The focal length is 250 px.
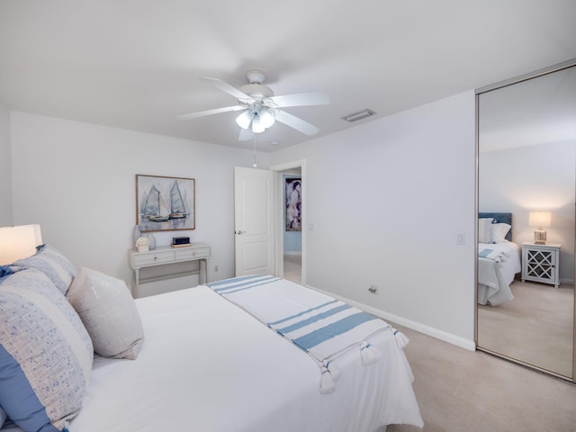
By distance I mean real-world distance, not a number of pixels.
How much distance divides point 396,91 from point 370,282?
7.17 ft

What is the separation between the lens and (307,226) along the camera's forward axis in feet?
13.4

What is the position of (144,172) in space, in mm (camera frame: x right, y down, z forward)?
(-2021, -614, 3559)

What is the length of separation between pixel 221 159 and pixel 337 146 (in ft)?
6.37

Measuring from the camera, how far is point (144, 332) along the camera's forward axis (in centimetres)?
143

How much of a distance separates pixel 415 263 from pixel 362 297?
0.89 metres

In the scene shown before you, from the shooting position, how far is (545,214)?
6.66 feet

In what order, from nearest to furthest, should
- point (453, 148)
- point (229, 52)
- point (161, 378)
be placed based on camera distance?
point (161, 378)
point (229, 52)
point (453, 148)

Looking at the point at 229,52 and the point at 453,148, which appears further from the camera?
the point at 453,148

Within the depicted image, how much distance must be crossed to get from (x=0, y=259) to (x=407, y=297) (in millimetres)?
3412

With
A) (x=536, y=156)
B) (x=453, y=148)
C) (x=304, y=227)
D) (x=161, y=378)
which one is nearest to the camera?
(x=161, y=378)

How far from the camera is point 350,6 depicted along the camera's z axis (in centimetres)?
137

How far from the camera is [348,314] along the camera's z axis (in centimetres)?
165

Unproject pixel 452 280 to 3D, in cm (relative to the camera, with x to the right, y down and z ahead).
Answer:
(162, 64, 250)

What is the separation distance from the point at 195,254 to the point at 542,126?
4.00 metres

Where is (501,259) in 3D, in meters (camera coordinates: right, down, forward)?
(1.93, 0.39, 2.29)

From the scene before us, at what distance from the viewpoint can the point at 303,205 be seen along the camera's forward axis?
4105 mm

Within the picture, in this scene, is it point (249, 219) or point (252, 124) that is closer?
point (252, 124)

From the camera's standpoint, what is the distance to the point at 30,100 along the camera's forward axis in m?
2.51

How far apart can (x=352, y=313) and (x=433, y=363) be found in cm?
116

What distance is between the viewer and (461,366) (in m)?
2.13

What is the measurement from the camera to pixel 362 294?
3.33 meters

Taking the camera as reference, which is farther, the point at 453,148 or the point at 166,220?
the point at 166,220
